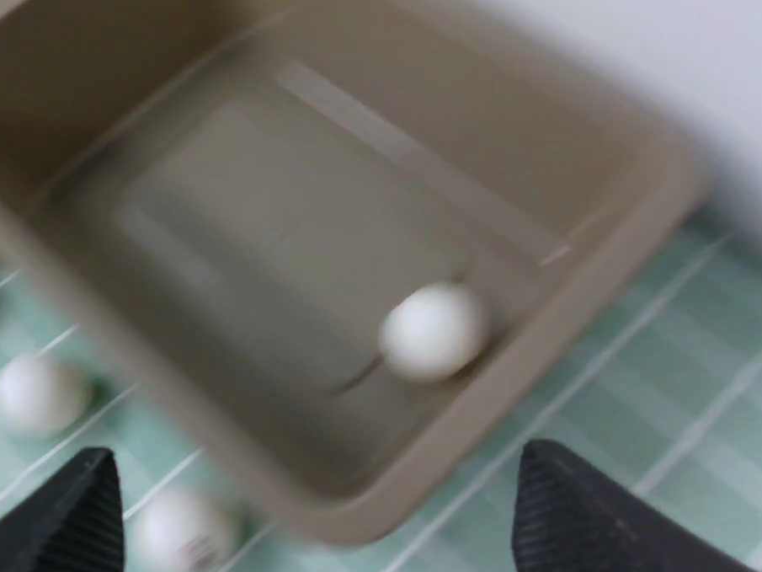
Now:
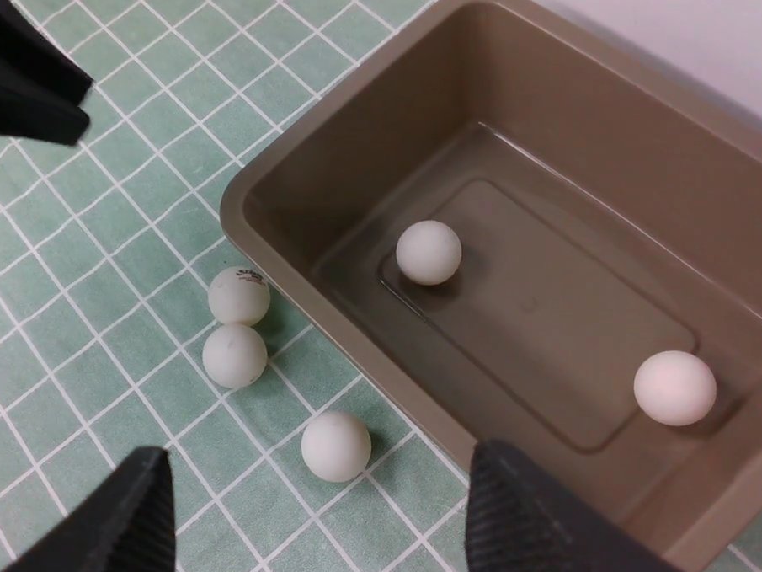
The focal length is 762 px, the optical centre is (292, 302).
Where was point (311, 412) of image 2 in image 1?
[25, 358]
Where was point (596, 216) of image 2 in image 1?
[360, 134]
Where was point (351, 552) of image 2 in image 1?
hidden
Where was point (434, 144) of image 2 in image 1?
[188, 54]
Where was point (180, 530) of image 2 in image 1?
out of view
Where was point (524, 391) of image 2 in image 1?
[268, 326]
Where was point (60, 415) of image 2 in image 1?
out of view
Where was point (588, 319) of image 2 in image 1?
[343, 245]
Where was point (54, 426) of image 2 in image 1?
out of view
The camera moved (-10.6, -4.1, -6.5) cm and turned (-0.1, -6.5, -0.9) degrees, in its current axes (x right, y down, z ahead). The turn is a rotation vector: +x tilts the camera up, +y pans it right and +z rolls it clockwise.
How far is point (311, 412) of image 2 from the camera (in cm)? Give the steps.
In image 1: (25, 358)
Lens distortion: small
Without the rotation = (25, 358) rotated by (0.1, 6.5, 0.9) degrees = (118, 351)
Shift in x = 118 - 311 = -193 px
Pixels from centre = 118 - 292 = -174 px
Depth = (focal length * move right - pixels from centre * move ahead) / shift = (762 * (-10.6) - (-174) * (-6.5)) / (-193) = (-8077.2 - 1131) / (-193) = -9208.2 / (-193) = 47.7 cm
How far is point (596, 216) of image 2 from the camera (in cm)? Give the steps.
In image 1: (360, 134)
Lens distortion: small
Without the rotation = (360, 134) rotated by (0.1, 6.5, 0.9) degrees = (451, 132)
Shift in x = 451 - 596 = -145 px
Pixels from centre = 451 - 292 = 159 px
Depth = (focal length * move right - pixels from centre * move ahead) / shift = (762 * (-10.6) - 159 * (-6.5)) / (-145) = (-8077.2 - (-1033.5)) / (-145) = -7043.7 / (-145) = 48.6 cm
